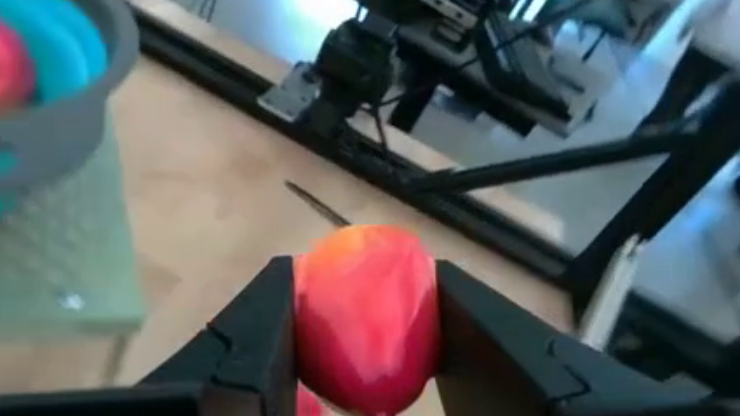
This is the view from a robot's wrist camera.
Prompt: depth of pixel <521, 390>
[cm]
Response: 6.8

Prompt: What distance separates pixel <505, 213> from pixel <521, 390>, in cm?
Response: 72.5

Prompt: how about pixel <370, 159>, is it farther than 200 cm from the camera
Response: no

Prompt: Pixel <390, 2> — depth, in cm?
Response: 45.2

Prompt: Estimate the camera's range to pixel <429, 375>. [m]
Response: 0.092

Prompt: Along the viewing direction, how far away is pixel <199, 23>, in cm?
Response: 82.6

